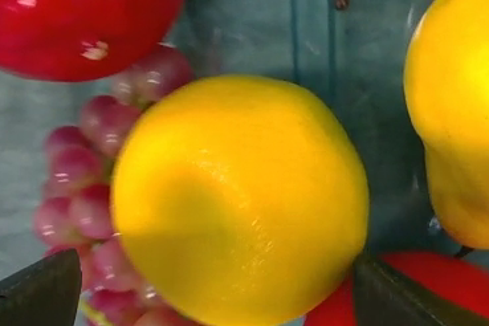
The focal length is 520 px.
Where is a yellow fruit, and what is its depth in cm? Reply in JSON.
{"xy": [239, 183], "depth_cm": 12.7}
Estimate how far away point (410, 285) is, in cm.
11.4
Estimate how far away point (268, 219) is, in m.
0.127
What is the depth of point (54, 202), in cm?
17.7
